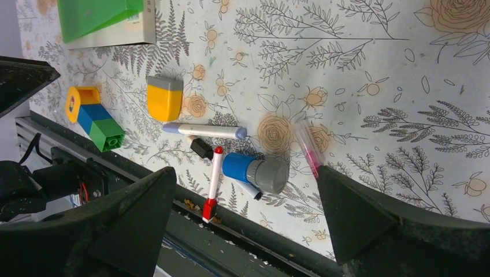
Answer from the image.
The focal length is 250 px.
Express the yellow eraser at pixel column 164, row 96's location in a fingertip-centered frame whose axes match the camera (x right, y down, z forward). Units: cm.
(-9.8, -7.1, 14.7)
